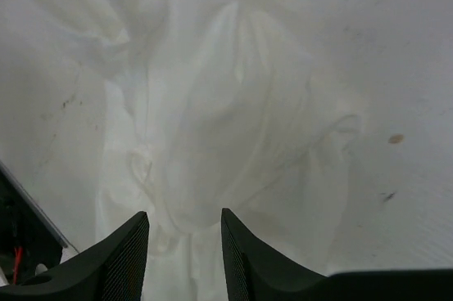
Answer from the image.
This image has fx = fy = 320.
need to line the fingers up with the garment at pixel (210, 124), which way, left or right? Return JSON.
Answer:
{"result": "right"}
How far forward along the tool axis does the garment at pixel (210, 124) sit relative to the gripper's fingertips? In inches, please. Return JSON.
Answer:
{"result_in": 3.0}
